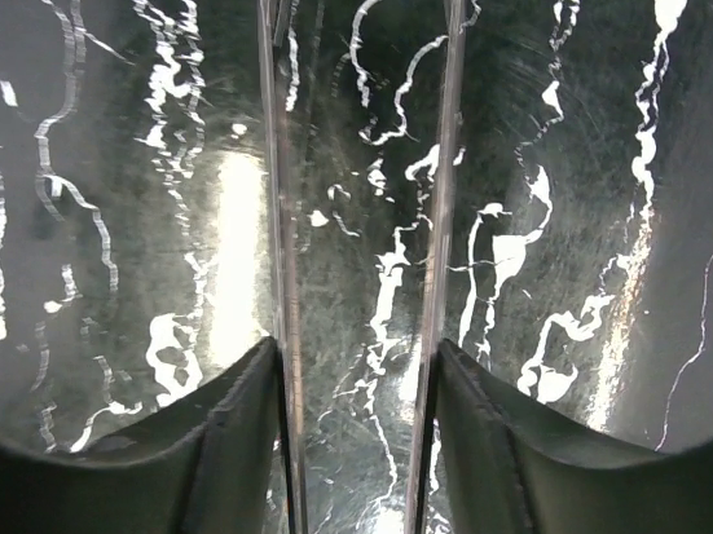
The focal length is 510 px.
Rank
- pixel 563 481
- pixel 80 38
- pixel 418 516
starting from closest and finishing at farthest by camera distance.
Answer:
pixel 563 481 → pixel 80 38 → pixel 418 516

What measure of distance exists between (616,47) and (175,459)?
20.0 centimetres

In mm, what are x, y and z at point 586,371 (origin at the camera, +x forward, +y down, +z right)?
(214, 45, 99)

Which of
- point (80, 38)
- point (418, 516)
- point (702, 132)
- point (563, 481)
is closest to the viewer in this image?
point (563, 481)

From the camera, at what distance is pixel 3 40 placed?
21.4 centimetres

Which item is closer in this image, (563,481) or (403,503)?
(563,481)

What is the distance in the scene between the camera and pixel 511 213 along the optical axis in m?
0.20

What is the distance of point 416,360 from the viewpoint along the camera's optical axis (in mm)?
223

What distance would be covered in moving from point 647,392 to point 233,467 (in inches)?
7.52

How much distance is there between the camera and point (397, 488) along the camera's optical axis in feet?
0.78

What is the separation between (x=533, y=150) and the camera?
19.7cm

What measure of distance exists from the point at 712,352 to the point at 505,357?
8.4 centimetres

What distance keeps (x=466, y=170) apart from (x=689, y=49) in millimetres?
89

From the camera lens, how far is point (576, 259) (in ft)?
0.67

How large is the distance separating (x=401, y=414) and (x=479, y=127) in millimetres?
129

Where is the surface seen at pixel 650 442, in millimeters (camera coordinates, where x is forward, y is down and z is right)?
(218, 78, 130)

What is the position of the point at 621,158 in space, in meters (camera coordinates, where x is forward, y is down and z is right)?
(0.194, -0.042, 0.102)

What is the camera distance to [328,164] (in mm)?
209

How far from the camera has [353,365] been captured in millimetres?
227

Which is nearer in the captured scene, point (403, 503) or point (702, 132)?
point (702, 132)

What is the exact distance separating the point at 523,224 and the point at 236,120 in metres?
0.12

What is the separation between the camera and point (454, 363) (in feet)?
0.39
